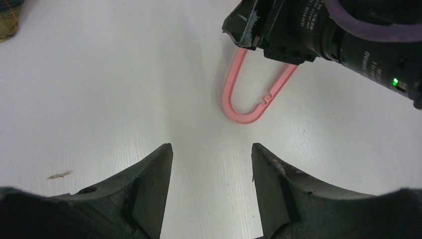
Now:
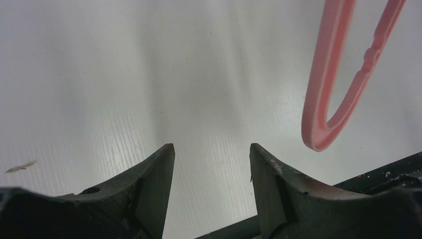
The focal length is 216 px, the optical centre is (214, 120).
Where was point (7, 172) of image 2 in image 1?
[49, 178]
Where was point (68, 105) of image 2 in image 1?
[103, 126]
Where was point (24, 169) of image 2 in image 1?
[62, 176]
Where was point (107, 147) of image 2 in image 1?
[130, 163]
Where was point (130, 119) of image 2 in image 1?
[152, 141]
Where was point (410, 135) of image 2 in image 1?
[410, 172]
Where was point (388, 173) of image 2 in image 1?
hidden
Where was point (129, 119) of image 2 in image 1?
[151, 141]
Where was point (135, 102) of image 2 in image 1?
[157, 127]
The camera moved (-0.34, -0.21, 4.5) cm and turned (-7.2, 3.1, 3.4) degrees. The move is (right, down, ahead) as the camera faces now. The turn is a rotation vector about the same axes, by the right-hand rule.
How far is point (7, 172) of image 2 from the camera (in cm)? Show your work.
Match in image 1: (49, 178)
Lens distortion: small
Corrected for the turn = (49, 178) rotated by (7.2, -3.1, -3.4) degrees = (38, 162)
Parallax in x = 38 − 7 = 31 px
Pixels from centre = 38 − 214 = -176 px
Depth = (focal length × move right − pixels from centre × move ahead) ÷ parallax = (216 × (-0.34) − (-176) × 4.5) ÷ 31 = (-73.44 − (-792)) ÷ 31 = 718.56 ÷ 31 = 23.2 cm
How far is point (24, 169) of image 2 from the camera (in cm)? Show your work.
Match in image 1: (62, 176)
Lens distortion: small
Corrected for the turn = (62, 176) rotated by (7.2, -3.1, -3.4) degrees = (51, 159)
Parallax in x = 51 − 24 = 27 px
Pixels from centre = 51 − 214 = -163 px
Depth = (focal length × move right − pixels from centre × move ahead) ÷ parallax = (216 × (-0.34) − (-163) × 4.5) ÷ 27 = (-73.44 − (-733.5)) ÷ 27 = 660.06 ÷ 27 = 24.4 cm
